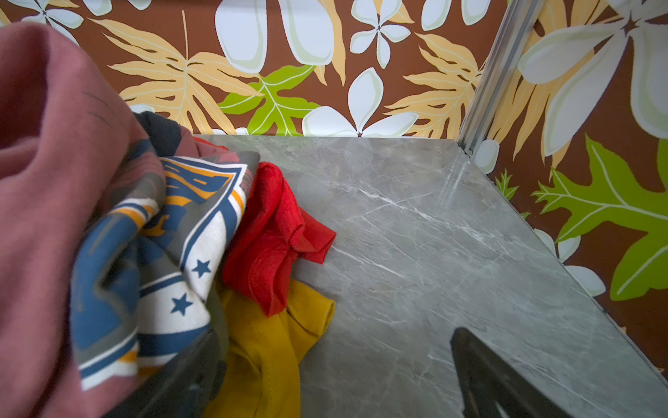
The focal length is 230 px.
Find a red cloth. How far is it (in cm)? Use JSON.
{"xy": [270, 246], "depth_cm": 16.3}
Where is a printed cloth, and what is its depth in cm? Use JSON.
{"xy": [159, 260], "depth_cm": 9.6}
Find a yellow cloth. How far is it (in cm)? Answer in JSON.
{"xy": [267, 344], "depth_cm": 14.0}
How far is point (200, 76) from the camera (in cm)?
40.8
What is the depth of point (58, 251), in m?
0.075
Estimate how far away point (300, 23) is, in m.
0.367
